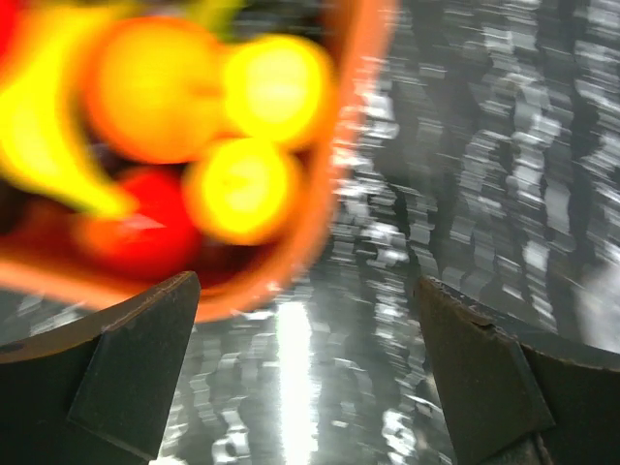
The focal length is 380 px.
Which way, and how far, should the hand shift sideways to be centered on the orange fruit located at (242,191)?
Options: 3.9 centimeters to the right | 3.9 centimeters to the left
3.9 centimeters to the left
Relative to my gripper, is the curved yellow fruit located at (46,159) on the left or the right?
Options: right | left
left
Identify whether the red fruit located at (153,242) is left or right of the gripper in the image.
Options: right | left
left
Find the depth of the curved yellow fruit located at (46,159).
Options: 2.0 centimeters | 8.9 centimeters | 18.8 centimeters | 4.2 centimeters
18.8 centimeters
